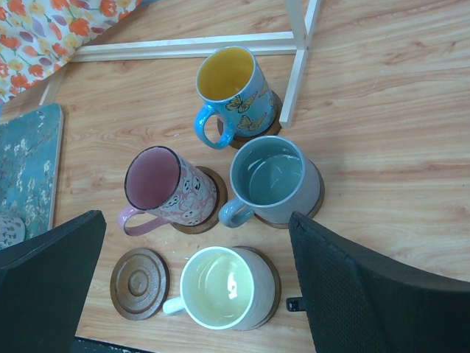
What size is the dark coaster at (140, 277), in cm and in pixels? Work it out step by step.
True size ≈ 10.7 cm
Edges: (139, 248), (139, 319)
Size in pixels = 319 - 248 = 71 px
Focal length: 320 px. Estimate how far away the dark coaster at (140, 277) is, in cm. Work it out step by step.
Depth = focal length * true size / size in pixels = 320 * 10.7 / 71 = 48.2 cm
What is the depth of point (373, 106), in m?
0.438
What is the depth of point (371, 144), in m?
0.423
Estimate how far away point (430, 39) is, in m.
0.432
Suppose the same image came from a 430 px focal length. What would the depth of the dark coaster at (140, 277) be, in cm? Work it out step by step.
Depth = focal length * true size / size in pixels = 430 * 10.7 / 71 = 64.8 cm
